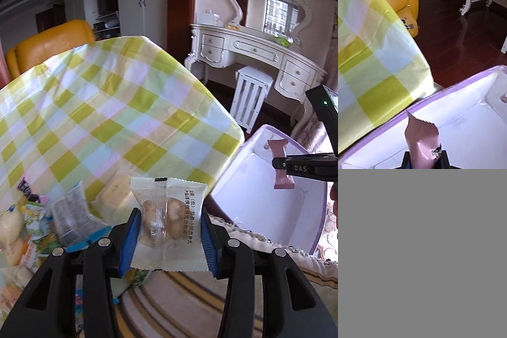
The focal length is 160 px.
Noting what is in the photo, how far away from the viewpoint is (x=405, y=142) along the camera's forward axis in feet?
0.851

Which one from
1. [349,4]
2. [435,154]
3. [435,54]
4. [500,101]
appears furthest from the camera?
[435,54]

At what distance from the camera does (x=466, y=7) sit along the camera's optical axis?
1315 mm

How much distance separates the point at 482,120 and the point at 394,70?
8.19 inches

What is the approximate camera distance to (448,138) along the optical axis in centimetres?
28.8

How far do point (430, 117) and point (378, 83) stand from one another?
102 mm

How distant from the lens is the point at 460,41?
117.0cm

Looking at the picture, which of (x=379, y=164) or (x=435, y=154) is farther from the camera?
(x=379, y=164)

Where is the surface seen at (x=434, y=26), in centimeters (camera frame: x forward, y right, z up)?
(129.5, 10.1, 50.1)

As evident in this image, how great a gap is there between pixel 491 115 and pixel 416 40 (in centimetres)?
97.8

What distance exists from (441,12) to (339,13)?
1.360m

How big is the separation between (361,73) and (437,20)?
1300 millimetres

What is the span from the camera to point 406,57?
0.213 meters

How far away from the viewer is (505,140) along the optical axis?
276 mm

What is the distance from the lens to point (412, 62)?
0.689ft

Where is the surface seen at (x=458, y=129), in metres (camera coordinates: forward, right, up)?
(0.296, 0.071, -0.087)

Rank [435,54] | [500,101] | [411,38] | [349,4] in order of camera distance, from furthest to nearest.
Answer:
[435,54] > [500,101] > [349,4] > [411,38]

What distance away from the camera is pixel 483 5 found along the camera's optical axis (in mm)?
1530

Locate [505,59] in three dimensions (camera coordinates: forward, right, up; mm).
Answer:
(1054, 605, 210)

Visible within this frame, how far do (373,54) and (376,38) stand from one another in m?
0.026

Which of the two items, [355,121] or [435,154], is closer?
[435,154]

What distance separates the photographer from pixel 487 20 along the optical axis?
1374 mm

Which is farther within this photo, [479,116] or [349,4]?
[479,116]
